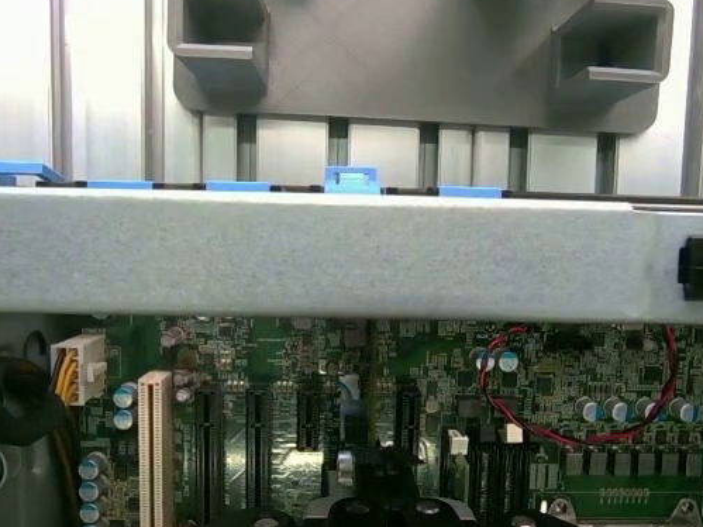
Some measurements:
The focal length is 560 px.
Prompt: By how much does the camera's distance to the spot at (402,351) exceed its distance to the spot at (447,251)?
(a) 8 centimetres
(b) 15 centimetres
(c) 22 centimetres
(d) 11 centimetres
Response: b

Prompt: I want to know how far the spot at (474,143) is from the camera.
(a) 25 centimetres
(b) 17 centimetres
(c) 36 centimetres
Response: a

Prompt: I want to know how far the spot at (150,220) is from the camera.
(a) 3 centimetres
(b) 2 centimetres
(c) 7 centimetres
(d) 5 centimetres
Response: c

